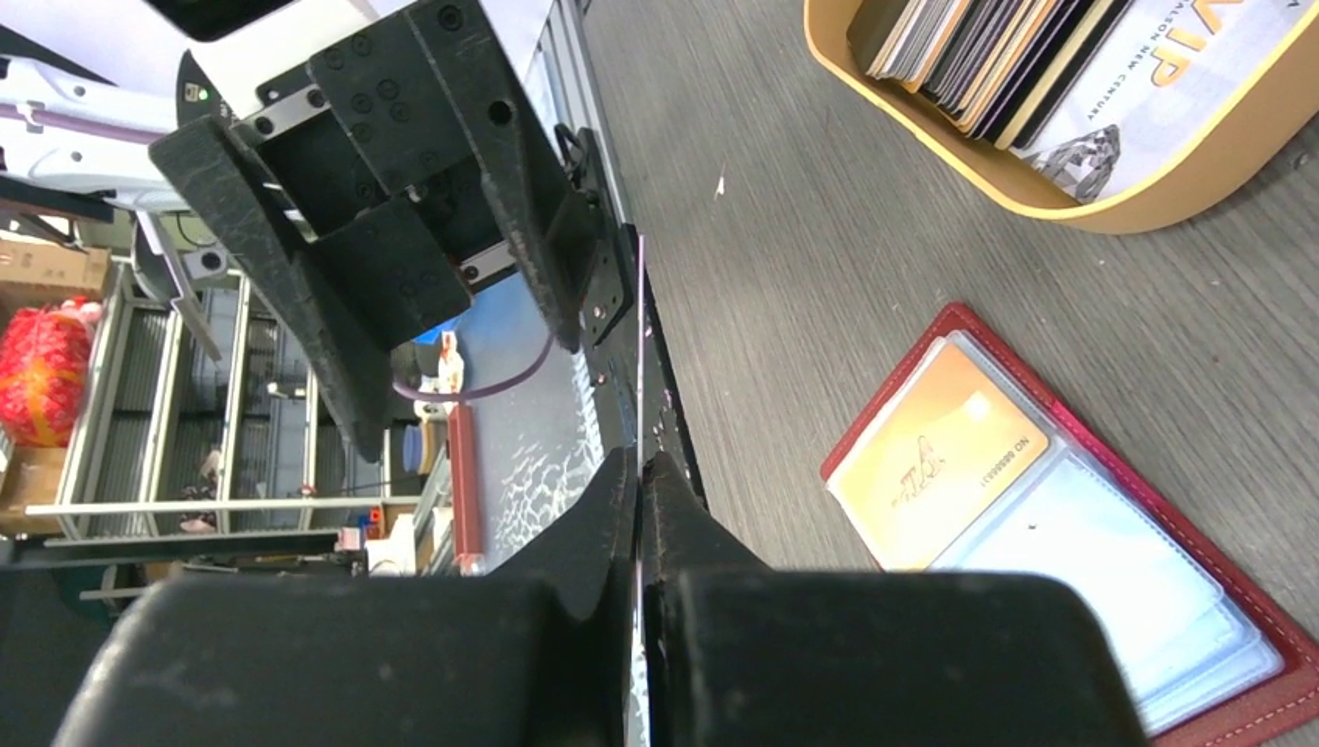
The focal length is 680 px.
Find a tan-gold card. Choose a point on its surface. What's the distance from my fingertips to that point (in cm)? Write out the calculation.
Where the fingertips would meet: pixel (637, 463), depth ≈ 14.9 cm
Tan-gold card: pixel (937, 459), depth ≈ 25.9 cm
Ahead = object depth - fingertip depth = 25.9 - 14.9 = 11.0 cm
Right of the fingertips ≈ 11.3 cm
Down from the fingertips ≈ 1.2 cm
Straight-line distance = √(ahead² + right² + down²) = √(11.0² + 11.3² + 1.2²) = 15.8 cm
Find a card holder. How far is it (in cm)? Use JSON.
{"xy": [1215, 654], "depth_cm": 17.7}
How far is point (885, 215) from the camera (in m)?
0.30
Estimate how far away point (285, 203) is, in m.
0.25
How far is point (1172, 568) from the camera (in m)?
0.19
